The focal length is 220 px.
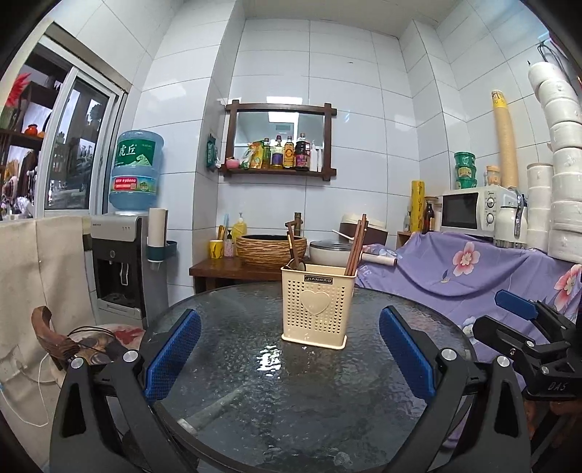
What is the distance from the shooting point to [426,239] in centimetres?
112.8

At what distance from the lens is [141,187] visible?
0.833 meters

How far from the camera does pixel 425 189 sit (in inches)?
55.05

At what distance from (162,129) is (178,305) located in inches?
39.79

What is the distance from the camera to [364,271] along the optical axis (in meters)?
1.059

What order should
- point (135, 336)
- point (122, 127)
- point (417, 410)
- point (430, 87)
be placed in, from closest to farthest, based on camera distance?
point (417, 410)
point (135, 336)
point (122, 127)
point (430, 87)

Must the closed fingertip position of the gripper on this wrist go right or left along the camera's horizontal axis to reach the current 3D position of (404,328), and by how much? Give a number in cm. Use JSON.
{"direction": "right", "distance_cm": 5.3}

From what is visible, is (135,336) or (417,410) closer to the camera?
(417,410)

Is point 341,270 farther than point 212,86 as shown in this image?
No

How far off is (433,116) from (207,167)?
1.591 m

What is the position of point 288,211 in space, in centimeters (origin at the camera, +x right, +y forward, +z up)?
(-1.2, 147.1, 22.0)

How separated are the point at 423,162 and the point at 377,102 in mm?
593

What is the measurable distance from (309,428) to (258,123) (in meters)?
1.629

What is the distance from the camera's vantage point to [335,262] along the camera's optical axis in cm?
106.1

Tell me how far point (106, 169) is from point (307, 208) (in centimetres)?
127.6

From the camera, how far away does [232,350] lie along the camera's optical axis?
386mm

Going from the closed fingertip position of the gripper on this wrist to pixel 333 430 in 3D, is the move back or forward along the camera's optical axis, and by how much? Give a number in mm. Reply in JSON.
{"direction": "forward", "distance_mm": 71}

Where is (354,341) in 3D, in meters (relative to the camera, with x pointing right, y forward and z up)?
(0.139, 0.439, -0.209)

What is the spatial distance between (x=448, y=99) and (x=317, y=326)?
1.726 m

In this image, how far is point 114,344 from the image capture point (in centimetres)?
38.8

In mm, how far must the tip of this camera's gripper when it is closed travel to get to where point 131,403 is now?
102

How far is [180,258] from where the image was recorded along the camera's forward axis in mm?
1073

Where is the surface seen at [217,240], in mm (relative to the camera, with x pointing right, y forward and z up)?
(-445, 1313, 25)

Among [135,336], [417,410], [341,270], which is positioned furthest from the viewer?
[135,336]

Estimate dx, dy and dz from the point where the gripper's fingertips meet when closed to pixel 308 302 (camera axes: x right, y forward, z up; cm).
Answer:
(3.4, 28.2, -7.4)

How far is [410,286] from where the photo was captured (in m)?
0.907

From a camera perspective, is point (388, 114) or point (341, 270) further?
point (388, 114)
